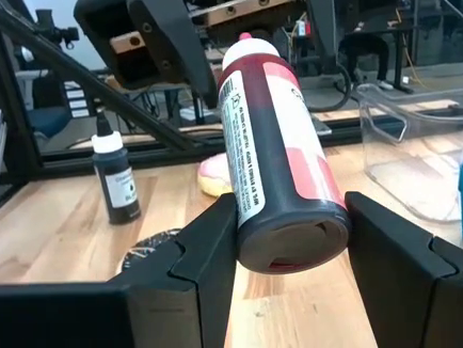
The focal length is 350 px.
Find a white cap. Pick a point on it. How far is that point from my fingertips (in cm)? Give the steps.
Where the fingertips would meet: at (300, 212), depth ≈ 10.9 cm
White cap: at (108, 144), depth ≈ 33.9 cm
Ahead = object depth − fingertip depth = 33.9 − 10.9 = 23.0 cm
Right of the fingertips ≈ -16.6 cm
Down from the fingertips ≈ -2.7 cm
Distance = √(ahead² + right² + down²) = √(23.0² + (-16.6)² + (-2.7)²) = 28.5 cm
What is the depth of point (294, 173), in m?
0.093
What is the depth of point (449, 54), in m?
4.591
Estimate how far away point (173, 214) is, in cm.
37.8
